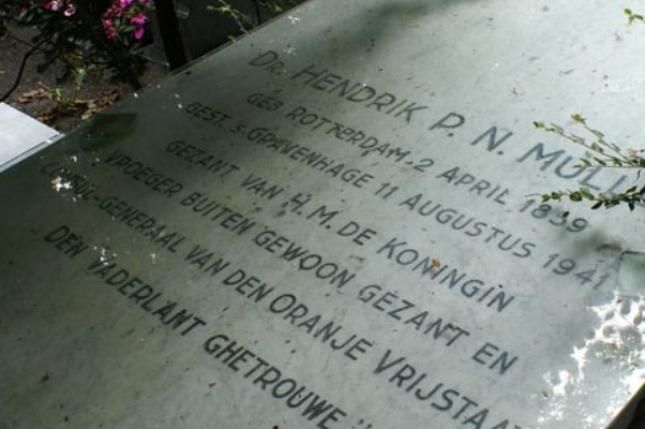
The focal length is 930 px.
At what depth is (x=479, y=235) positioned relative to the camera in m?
2.05

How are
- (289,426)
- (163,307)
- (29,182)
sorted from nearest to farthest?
(289,426)
(163,307)
(29,182)

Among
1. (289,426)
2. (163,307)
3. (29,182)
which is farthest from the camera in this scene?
(29,182)

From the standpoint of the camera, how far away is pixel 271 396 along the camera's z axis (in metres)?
1.83

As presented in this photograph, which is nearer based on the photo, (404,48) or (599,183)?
(599,183)

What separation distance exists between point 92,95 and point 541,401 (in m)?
3.52

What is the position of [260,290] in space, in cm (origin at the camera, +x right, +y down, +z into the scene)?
(-14, 17, 206)

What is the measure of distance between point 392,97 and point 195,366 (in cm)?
100

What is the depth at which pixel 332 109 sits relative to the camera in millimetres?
2560

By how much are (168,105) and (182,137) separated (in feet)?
0.59

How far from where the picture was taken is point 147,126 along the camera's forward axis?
8.75 ft

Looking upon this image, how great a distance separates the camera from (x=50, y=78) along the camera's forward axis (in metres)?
4.91

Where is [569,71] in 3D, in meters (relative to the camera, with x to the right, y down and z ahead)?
(0.67, -0.39, 2.48)

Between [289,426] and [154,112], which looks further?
[154,112]

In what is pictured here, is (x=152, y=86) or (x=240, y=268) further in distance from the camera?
(x=152, y=86)

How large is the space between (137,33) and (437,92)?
8.58 ft

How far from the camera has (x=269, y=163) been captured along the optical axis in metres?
2.42

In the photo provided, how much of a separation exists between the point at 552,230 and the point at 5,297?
49.6 inches

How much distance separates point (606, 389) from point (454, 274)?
16.2 inches

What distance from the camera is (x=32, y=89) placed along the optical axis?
479cm

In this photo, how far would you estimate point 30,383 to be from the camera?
6.49ft

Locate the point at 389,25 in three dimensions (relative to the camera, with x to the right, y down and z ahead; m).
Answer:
(0.21, -0.59, 2.86)

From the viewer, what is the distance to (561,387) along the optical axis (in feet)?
5.61
